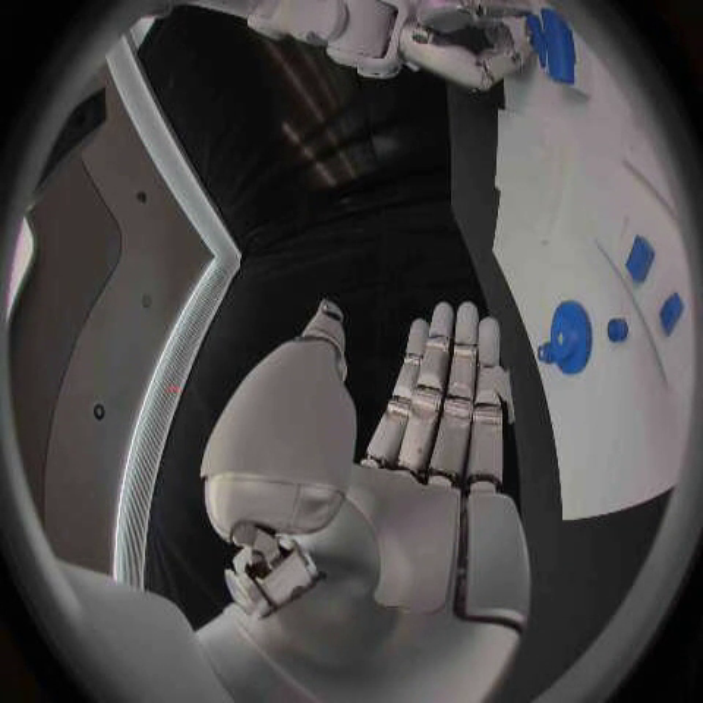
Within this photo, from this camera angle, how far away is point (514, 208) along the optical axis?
217mm

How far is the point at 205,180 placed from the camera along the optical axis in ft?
4.03

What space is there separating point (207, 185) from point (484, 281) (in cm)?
211.7

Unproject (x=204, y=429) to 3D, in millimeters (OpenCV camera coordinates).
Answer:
(-956, 397, 1028)

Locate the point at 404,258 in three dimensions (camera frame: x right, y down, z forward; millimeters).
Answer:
(259, -382, 954)

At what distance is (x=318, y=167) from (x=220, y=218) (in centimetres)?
108.4

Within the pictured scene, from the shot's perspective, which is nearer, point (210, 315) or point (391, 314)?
point (391, 314)

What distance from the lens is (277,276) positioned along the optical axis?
132.4 centimetres

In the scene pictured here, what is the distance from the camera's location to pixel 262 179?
4.033 feet

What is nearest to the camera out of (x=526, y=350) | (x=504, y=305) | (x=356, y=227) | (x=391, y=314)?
(x=526, y=350)

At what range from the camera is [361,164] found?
1.10 metres

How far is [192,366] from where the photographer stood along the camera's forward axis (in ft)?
4.43

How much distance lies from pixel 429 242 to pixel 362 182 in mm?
634

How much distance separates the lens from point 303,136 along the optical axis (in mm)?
988

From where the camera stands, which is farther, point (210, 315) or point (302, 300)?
point (210, 315)

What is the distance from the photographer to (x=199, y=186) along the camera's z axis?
1247 millimetres

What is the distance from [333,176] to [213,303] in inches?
51.79

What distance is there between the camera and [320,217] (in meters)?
1.35

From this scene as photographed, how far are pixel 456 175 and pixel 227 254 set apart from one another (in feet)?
6.27

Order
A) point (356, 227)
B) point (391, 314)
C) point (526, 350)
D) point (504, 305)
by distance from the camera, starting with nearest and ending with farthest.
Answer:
point (526, 350)
point (504, 305)
point (391, 314)
point (356, 227)

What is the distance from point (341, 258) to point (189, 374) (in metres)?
1.44

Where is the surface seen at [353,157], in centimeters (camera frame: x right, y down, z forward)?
(-0.1, -101.4, 106.7)
